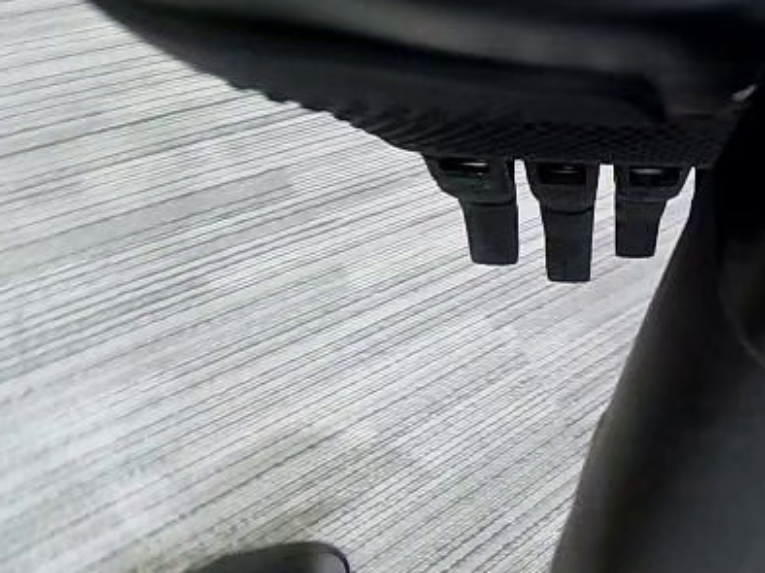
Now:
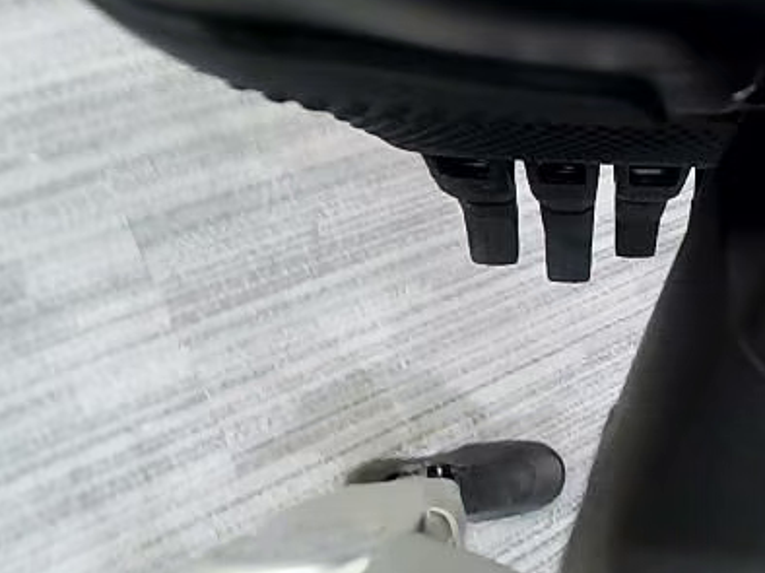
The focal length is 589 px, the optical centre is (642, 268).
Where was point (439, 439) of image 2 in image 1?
[204, 550]
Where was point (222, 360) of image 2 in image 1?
out of view
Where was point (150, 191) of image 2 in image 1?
out of view
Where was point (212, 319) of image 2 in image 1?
out of view
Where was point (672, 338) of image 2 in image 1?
on the gripper
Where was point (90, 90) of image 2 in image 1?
out of view
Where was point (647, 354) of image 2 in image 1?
on the gripper
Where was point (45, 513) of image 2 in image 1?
out of view
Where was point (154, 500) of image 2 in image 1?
out of view
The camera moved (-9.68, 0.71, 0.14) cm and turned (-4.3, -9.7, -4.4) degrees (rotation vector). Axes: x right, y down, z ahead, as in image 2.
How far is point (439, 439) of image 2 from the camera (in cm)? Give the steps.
Same point in image 1: (204, 550)
Lens distortion: small
With the camera's turn undone = (204, 550) rotated by (4.3, 9.7, 4.4) degrees = (337, 446)
Disparity in x = 337 - 439 = -102 px
Pixels from centre = 337 - 642 = -305 px
Depth = (focal length * move right - pixels from centre * move ahead) / disparity = (589 * (-9.68) - (-305) * 0.14) / (-102) = (-5701.52 - (-42.7)) / (-102) = -5658.82 / (-102) = 55.5 cm
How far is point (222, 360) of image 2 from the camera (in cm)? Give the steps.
Same point in image 1: out of view, so can't triangulate
Depth by eye ≈ 51.6 cm
